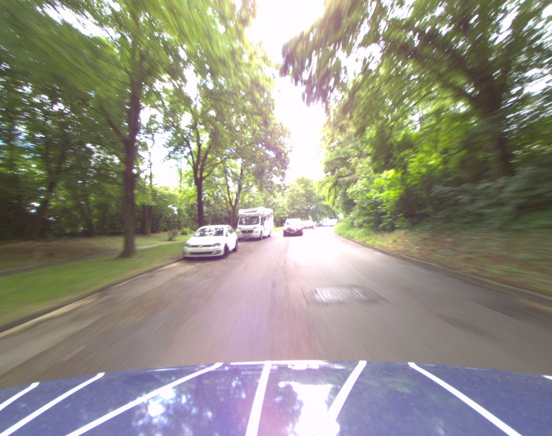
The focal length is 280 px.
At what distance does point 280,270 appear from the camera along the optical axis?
9.49 m

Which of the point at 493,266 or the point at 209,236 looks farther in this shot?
the point at 209,236

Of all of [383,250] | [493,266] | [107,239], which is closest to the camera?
[493,266]

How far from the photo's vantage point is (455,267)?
7.65 metres

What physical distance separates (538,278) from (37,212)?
98.6 feet

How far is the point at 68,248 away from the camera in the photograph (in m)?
18.2

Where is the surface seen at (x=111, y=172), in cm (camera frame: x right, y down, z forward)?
(-1246, -343, 2082)

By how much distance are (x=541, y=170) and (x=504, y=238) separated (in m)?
2.92

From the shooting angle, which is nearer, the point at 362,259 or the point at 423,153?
the point at 362,259

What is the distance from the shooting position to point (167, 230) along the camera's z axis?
112 feet

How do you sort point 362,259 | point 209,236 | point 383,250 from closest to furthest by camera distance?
1. point 362,259
2. point 383,250
3. point 209,236

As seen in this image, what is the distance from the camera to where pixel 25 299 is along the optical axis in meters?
6.32

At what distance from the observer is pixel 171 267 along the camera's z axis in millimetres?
10741

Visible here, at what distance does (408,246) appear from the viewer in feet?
37.8

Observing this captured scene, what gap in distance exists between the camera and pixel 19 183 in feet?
61.9

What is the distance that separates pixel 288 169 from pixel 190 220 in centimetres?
2189

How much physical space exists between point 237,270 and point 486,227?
8.11 meters

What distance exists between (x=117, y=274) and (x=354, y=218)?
15904mm

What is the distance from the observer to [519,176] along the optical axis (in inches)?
370

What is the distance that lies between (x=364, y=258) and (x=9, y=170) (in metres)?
22.5

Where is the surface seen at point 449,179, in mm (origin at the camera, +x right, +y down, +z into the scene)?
(7432, -1661, 12235)

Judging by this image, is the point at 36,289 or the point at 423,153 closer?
the point at 36,289

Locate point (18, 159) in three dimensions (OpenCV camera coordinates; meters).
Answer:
(-17.55, -3.96, 18.63)
